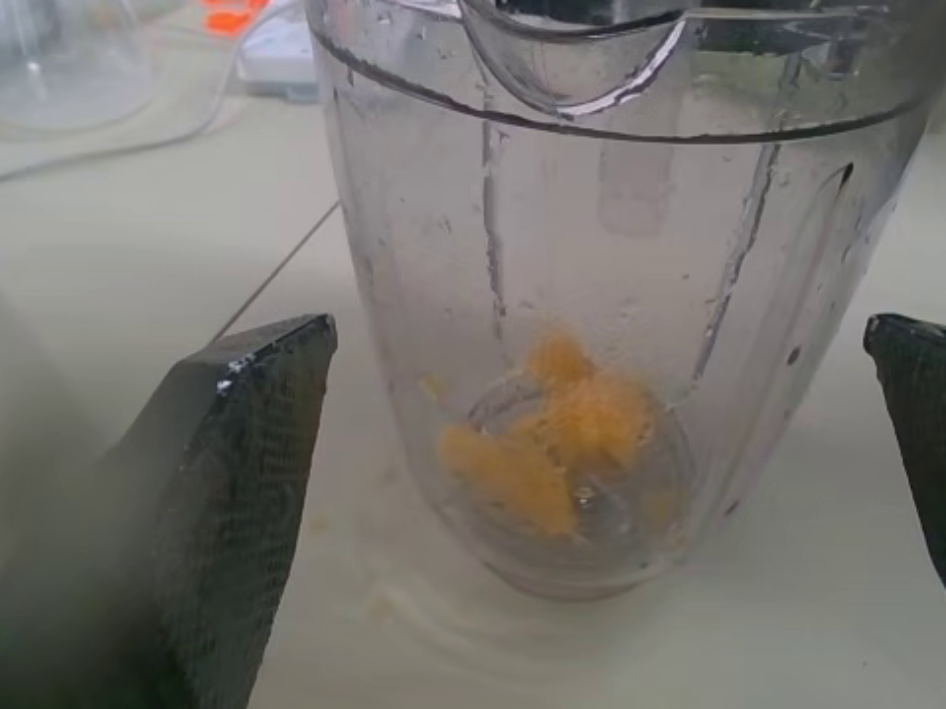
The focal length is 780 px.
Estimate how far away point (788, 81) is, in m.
0.10
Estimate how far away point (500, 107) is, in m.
0.10
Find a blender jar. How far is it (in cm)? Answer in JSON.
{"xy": [630, 83], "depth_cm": 9.7}
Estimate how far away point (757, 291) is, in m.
0.13
